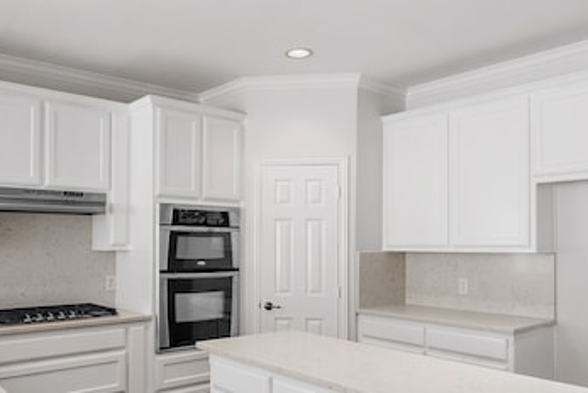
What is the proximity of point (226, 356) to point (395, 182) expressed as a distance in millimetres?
2361

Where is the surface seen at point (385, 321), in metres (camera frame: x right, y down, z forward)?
(0.64, 0.89, 4.00)

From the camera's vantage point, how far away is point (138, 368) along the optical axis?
357cm

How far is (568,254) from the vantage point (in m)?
3.71

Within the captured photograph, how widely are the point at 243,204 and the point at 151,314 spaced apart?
1091mm

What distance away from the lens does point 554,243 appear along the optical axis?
3765 mm

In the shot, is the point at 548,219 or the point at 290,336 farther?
the point at 548,219

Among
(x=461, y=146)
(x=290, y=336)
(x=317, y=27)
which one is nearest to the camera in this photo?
(x=290, y=336)

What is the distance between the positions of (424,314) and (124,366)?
2060 millimetres

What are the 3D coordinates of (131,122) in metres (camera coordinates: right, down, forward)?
(-1.15, -0.51, 3.93)

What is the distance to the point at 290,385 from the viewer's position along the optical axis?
2.12 metres

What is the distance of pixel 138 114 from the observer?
3.90m

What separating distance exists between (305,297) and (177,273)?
0.98 metres

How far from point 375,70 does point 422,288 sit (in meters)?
1.70

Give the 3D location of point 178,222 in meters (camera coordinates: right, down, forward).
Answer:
(-0.80, 0.18, 3.84)

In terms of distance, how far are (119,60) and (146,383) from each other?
219 centimetres

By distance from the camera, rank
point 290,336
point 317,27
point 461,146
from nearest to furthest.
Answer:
point 290,336, point 317,27, point 461,146

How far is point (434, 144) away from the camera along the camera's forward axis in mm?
4141

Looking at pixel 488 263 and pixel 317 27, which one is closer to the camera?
pixel 317 27

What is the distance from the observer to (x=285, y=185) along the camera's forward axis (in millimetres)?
4235

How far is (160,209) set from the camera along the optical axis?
3.75 metres

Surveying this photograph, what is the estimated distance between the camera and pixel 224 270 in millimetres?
4063

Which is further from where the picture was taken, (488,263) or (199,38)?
(488,263)
